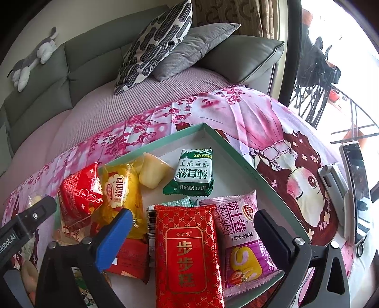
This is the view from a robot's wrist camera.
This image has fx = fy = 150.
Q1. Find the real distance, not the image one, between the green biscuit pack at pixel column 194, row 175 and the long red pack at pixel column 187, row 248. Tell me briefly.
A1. Straight line: 74 millimeters.

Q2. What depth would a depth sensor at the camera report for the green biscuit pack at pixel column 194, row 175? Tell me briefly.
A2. Roughly 152 millimeters.

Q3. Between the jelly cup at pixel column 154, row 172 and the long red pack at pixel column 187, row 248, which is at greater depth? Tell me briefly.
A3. The jelly cup sits farther back.

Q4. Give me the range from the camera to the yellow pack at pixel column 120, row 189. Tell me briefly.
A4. 145 millimeters from the camera.

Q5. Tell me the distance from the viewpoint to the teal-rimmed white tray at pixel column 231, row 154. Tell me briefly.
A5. Around 193 millimeters.

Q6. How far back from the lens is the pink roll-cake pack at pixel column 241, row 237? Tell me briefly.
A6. It's about 108 millimeters away.

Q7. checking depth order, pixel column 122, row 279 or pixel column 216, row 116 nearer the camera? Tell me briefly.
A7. It's pixel column 122, row 279.

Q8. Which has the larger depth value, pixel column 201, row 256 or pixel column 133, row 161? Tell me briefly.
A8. That would be pixel column 133, row 161.

